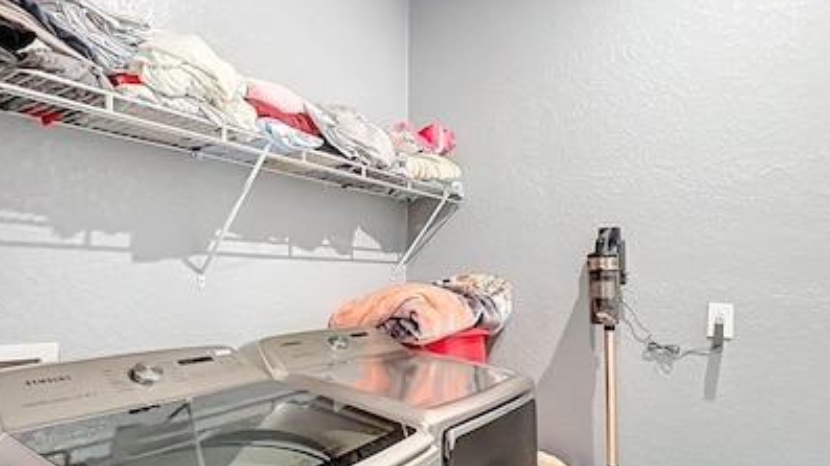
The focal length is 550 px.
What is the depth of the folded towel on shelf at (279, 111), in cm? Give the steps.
Opposite edges: (247, 79), (319, 137)
True size ≈ 26.9 cm
Size in pixels = √((319 - 247)² + (137 - 79)²) = 92 px
Depth = focal length × true size / size in pixels = 550 × 26.9 / 92 = 160.8 cm
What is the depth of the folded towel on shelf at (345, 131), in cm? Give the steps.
Opposite edges: (305, 105), (396, 160)
True size ≈ 34.8 cm
Size in pixels = √((396 - 305)² + (160 - 105)²) = 106 px
Depth = focal length × true size / size in pixels = 550 × 34.8 / 106 = 180.6 cm
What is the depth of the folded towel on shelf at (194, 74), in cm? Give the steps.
Opposite edges: (132, 61), (256, 113)
True size ≈ 31.4 cm
Size in pixels = √((256 - 132)² + (113 - 61)²) = 134 px
Depth = focal length × true size / size in pixels = 550 × 31.4 / 134 = 128.9 cm
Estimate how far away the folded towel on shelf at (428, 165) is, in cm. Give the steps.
Opposite edges: (395, 163), (461, 171)
True size ≈ 26.7 cm
Size in pixels = √((461 - 395)² + (171 - 163)²) = 66 px
Depth = focal length × true size / size in pixels = 550 × 26.7 / 66 = 222.5 cm
